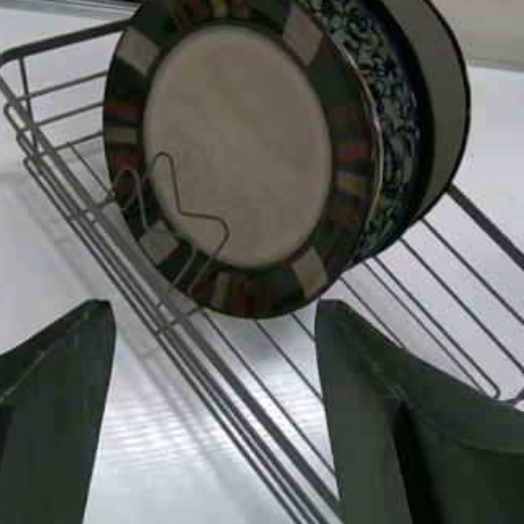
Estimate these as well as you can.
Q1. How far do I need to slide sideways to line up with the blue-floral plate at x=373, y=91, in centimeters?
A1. Right by 8.8 centimeters

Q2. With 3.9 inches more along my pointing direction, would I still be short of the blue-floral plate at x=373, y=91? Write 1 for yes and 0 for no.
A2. 1

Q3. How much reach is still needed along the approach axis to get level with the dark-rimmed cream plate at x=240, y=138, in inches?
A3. About 8.7 inches

